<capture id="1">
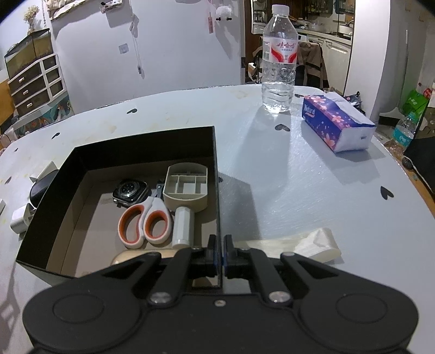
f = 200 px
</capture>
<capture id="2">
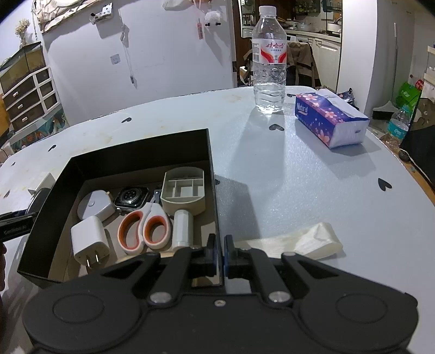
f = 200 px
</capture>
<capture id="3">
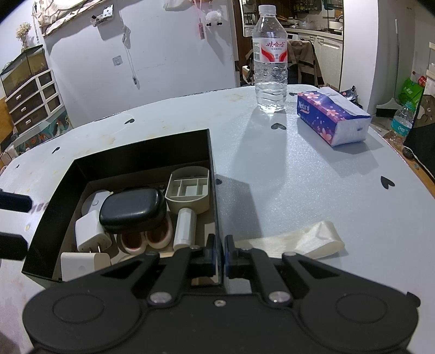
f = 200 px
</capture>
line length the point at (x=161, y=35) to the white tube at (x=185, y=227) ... 43.9 inches
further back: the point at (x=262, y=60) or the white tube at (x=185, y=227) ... the point at (x=262, y=60)
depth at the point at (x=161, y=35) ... 32.6 inches
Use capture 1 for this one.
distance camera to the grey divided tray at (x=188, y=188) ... 8.7 inches
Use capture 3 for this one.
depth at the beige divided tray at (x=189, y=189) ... 9.1 inches
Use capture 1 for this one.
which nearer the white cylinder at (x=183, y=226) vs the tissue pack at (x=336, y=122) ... the white cylinder
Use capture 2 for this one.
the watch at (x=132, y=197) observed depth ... 9.2 inches
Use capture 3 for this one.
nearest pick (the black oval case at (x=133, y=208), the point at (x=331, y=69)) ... the black oval case at (x=133, y=208)
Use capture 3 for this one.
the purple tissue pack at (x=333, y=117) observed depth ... 10.0 inches
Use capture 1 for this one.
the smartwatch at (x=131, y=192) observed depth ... 9.1 inches
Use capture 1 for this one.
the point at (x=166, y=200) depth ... 8.2 inches
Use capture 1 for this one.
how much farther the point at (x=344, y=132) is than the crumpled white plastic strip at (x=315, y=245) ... 3.3 inches
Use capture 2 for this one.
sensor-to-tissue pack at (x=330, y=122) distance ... 10.3 inches
